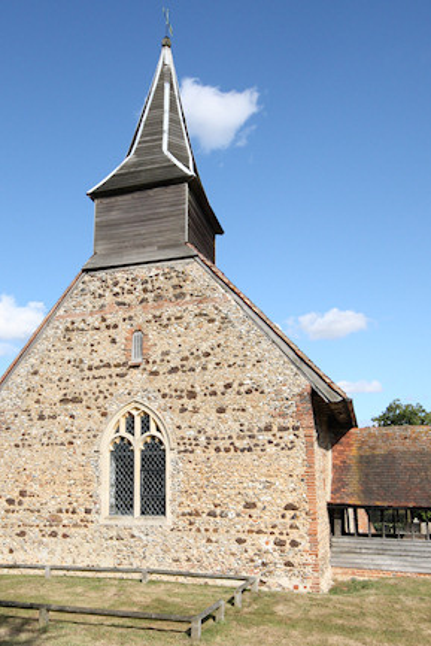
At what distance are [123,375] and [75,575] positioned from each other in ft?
18.7

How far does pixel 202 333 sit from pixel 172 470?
148 inches

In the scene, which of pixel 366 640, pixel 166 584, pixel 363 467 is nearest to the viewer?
pixel 366 640

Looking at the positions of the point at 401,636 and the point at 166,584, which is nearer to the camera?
the point at 401,636

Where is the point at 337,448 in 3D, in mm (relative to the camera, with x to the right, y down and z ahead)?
(3828, 3971, 17523)

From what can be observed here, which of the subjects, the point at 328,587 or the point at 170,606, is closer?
the point at 170,606

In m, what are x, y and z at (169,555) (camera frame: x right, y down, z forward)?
(-1.20, 6.03, 13.90)

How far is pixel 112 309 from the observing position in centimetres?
1623

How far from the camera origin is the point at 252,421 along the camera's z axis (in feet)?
45.7

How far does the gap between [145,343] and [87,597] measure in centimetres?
680

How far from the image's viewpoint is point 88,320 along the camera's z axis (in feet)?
53.8

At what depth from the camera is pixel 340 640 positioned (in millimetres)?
9036

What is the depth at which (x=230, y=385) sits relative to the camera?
14.4 m

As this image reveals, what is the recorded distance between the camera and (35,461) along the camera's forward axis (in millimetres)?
15668

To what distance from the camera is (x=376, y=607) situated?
11.6m

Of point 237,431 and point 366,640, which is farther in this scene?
point 237,431

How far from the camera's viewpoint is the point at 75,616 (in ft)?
32.8

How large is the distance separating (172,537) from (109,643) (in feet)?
19.0

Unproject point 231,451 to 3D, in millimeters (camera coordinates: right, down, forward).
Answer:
(405, 3264, 13934)

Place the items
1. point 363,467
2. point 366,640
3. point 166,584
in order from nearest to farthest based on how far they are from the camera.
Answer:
point 366,640
point 166,584
point 363,467

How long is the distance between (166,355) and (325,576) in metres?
7.11

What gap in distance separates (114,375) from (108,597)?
6.04 meters

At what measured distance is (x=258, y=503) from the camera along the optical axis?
1338cm
